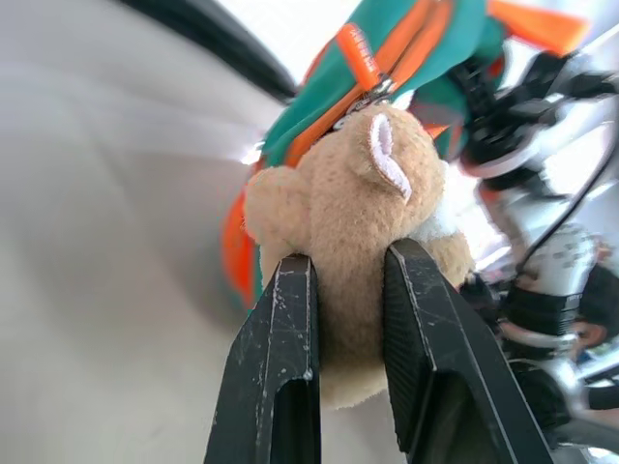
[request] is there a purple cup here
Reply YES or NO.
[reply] NO.
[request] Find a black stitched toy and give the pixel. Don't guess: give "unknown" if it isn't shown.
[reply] unknown
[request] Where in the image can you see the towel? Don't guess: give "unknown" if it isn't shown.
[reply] unknown
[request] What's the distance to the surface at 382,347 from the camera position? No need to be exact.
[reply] Approx. 8 centimetres.
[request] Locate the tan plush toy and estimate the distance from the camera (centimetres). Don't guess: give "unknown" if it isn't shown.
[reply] 358,213, 8 centimetres
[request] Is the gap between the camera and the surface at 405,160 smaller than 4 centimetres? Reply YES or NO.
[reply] NO.
